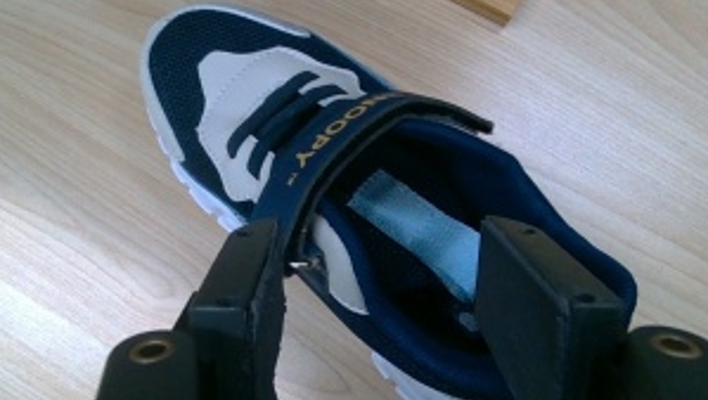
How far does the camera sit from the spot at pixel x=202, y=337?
approx. 0.071 meters
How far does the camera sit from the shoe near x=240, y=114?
approx. 0.188 meters
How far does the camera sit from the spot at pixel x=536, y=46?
approx. 0.255 meters
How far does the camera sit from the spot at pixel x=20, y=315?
approx. 0.225 meters
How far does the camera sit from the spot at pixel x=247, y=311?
approx. 0.072 meters
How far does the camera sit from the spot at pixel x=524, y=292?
approx. 0.082 meters
